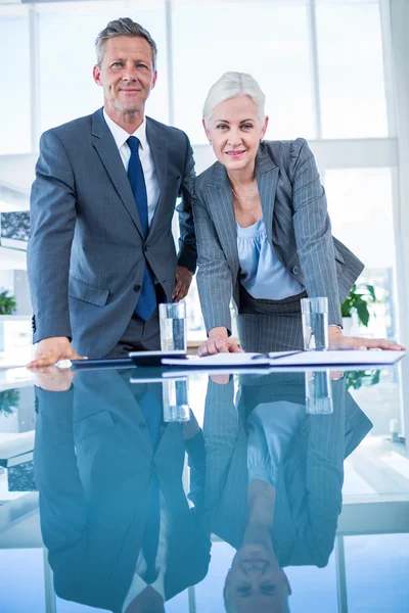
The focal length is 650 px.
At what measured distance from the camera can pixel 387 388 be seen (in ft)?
2.86

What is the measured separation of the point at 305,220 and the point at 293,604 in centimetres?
160

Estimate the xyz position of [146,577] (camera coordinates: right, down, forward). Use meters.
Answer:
(-0.02, 0.10, 0.24)

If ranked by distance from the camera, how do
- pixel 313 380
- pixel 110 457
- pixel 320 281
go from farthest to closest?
pixel 320 281 > pixel 313 380 > pixel 110 457

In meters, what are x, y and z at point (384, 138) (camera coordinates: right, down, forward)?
(1.94, -1.81, 6.96)

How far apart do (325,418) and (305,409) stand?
0.18 feet

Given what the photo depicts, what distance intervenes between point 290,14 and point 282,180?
599cm

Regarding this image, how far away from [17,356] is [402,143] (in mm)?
4537

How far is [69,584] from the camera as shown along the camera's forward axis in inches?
9.2

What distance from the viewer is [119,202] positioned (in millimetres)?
1851

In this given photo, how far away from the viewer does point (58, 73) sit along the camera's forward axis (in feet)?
23.1

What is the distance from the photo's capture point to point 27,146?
709cm

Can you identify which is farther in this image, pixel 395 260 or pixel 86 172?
pixel 395 260

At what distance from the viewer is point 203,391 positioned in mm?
844

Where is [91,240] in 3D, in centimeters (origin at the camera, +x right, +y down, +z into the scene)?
(-33, -19, 187)

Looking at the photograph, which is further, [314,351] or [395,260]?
[395,260]

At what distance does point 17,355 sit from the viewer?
499 centimetres

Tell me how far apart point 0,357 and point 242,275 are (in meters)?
3.17

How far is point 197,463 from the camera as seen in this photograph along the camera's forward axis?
41 centimetres

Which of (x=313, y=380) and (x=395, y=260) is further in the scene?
(x=395, y=260)

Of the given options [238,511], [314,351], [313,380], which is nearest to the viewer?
[238,511]

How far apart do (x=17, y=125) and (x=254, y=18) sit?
281cm

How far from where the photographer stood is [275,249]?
5.91ft
